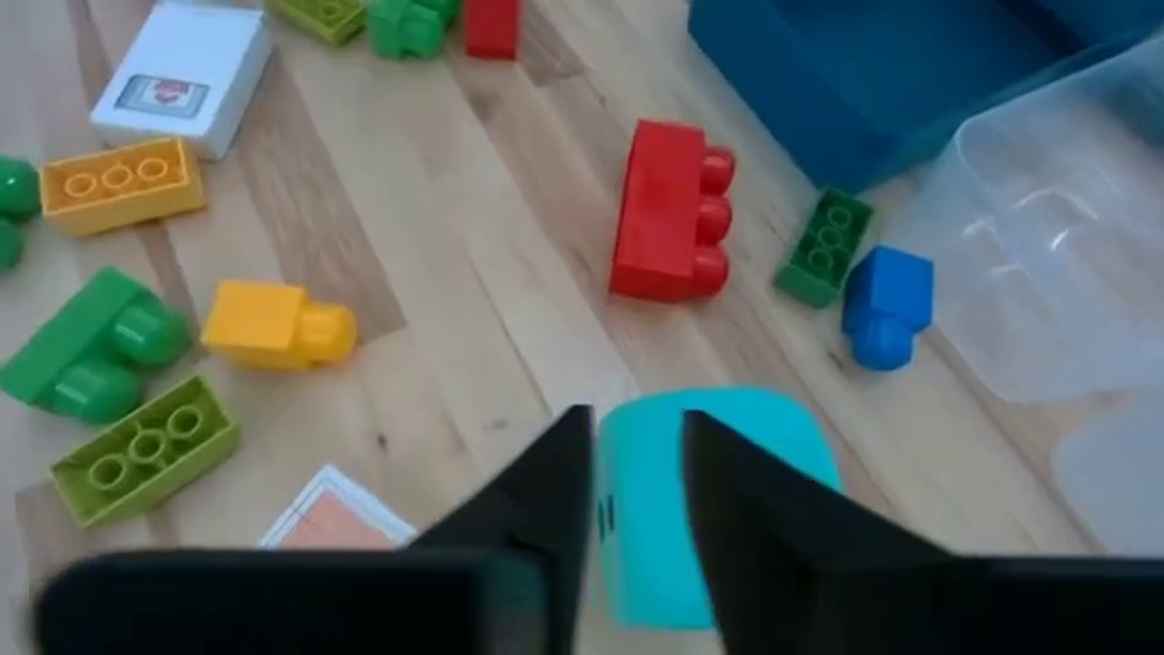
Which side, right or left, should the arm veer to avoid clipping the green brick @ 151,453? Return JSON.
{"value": "right"}
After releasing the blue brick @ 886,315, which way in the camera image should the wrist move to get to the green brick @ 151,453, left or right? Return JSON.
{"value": "left"}
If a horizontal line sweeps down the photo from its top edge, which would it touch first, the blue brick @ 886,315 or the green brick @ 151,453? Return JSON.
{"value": "the blue brick"}
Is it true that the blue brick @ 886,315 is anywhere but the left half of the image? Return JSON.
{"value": "yes"}
